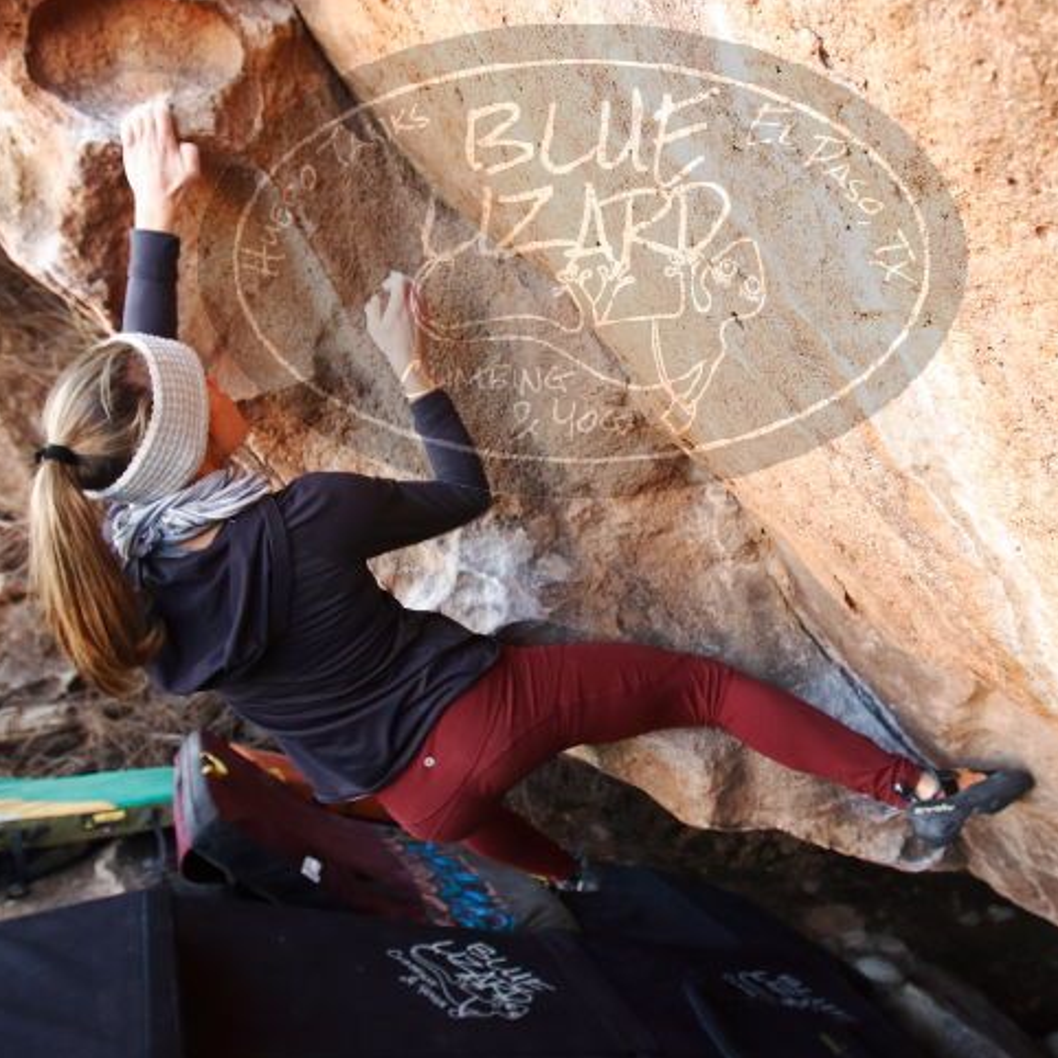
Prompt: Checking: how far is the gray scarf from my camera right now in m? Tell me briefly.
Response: Its depth is about 1.81 m.

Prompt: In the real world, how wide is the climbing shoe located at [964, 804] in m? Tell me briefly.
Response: The climbing shoe located at [964, 804]: about 0.07 m.

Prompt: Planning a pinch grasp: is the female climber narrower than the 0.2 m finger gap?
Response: no

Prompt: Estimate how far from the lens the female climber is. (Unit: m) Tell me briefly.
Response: It's roughly 1.92 m from the lens.

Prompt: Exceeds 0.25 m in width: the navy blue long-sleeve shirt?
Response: yes

